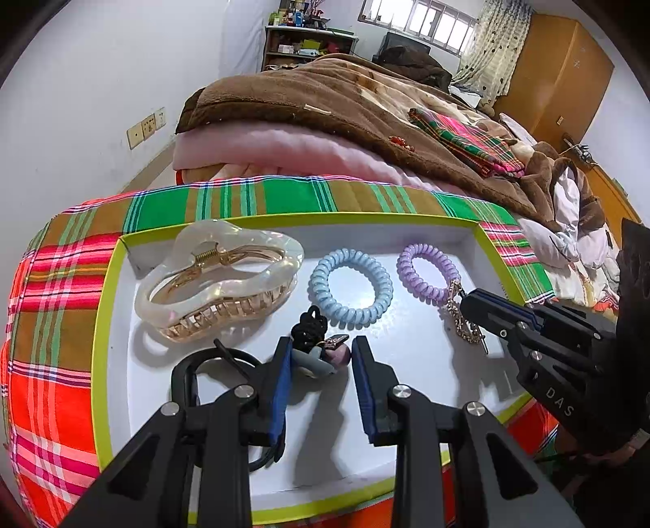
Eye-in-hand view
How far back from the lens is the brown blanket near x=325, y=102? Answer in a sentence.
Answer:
The depth is 0.337 metres.
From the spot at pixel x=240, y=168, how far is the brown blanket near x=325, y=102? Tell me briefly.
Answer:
Estimated: 0.180 metres.
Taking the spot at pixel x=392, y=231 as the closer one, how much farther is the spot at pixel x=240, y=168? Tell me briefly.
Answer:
About 0.155 metres.
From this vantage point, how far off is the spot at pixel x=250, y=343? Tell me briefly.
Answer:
Depth: 0.132 metres.
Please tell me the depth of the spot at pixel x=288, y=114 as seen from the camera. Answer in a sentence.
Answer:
That's 0.290 metres.
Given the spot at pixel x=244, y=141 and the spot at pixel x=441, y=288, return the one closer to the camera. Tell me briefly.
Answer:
The spot at pixel x=441, y=288.
